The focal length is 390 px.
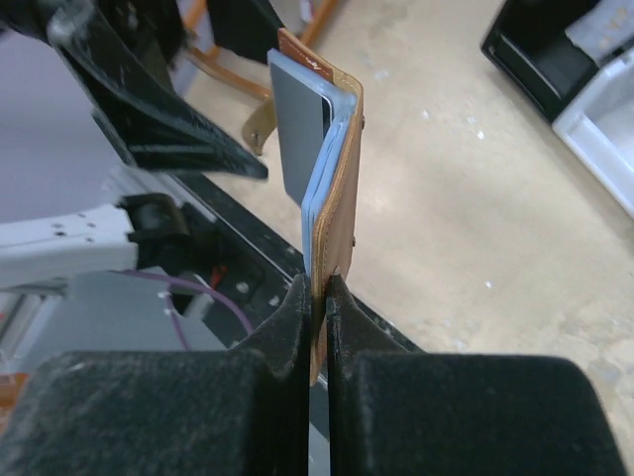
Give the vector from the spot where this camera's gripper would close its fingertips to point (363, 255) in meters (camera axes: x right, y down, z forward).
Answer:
(0.049, -0.001, 0.320)

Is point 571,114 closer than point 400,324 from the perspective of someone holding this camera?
Yes

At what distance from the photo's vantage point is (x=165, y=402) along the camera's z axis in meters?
0.032

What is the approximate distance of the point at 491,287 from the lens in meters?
0.399

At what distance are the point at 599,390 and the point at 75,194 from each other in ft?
2.598

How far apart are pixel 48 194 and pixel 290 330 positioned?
2.369ft

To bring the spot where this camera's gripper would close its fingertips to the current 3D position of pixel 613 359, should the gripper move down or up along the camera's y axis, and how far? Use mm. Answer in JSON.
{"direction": "down", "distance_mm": 88}

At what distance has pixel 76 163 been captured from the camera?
0.649 metres

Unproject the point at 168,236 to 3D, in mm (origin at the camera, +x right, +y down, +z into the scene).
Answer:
(-176, -8, 441)

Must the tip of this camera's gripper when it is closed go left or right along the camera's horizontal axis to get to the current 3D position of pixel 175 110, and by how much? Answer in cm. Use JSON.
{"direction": "left", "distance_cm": 7.3}

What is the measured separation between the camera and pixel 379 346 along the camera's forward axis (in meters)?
0.082

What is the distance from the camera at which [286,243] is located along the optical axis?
0.524 meters

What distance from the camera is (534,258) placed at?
1.265ft

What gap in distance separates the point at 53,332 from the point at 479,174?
0.770 m

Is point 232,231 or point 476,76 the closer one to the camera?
point 476,76

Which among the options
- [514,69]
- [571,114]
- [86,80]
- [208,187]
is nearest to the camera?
[86,80]

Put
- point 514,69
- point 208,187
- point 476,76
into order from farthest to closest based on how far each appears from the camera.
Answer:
point 208,187 → point 476,76 → point 514,69

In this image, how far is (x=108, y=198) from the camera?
70.7cm

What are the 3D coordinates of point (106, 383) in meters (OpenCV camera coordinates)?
(-0.019, 0.012, 0.033)

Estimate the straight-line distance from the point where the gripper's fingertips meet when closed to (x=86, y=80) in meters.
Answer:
0.137

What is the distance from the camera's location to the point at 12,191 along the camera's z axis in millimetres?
602

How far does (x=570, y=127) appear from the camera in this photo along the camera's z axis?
0.354 m

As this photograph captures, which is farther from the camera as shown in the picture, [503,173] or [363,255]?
[363,255]

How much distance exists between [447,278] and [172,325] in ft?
1.321

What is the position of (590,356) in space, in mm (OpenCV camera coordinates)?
(244, 103, 351)

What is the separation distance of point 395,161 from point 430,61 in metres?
0.129
